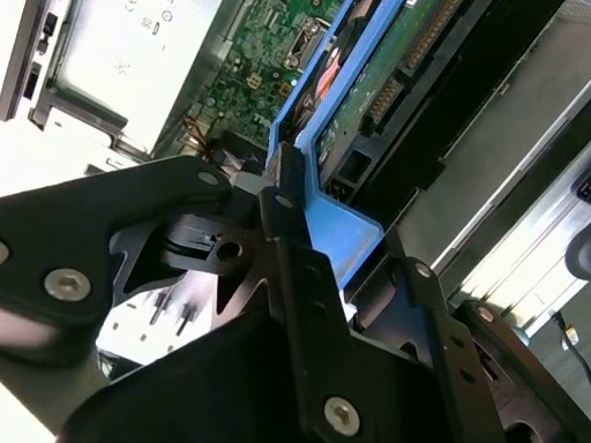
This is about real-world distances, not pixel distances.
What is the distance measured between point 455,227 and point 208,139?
0.224 m

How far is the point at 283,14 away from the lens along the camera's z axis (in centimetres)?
41.8

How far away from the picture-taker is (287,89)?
0.444 metres

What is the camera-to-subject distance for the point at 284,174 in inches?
5.35

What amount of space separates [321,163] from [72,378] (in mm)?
102

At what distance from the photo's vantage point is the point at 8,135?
34.4 cm

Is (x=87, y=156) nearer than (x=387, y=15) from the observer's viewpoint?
No

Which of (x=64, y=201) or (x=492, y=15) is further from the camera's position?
(x=492, y=15)

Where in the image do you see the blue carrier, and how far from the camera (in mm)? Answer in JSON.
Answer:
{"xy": [333, 224], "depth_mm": 128}

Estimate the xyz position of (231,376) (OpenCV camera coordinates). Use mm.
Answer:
(-10, 24, 70)

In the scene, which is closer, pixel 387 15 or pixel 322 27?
pixel 387 15

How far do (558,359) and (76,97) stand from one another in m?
2.019

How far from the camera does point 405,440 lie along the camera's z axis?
2.88 inches

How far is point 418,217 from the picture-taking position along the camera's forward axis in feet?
1.515

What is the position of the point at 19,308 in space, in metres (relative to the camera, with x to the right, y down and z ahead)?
(-0.038, 0.012, 0.061)

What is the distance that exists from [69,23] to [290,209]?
25.8 cm

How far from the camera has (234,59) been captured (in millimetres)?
437

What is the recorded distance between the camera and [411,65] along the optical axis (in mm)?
123
